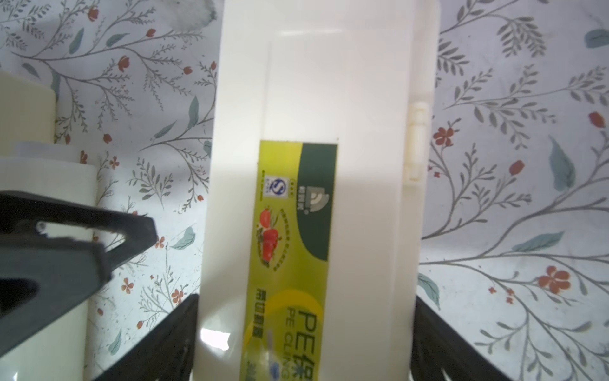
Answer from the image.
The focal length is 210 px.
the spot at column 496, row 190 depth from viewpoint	14.3 centimeters
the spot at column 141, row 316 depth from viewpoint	20.1 centimeters
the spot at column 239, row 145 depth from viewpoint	8.3 centimeters
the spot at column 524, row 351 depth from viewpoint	13.5 centimeters
